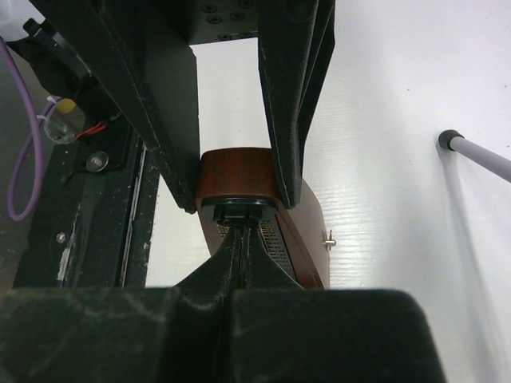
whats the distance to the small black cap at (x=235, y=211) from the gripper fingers Roughly 0.021 m.
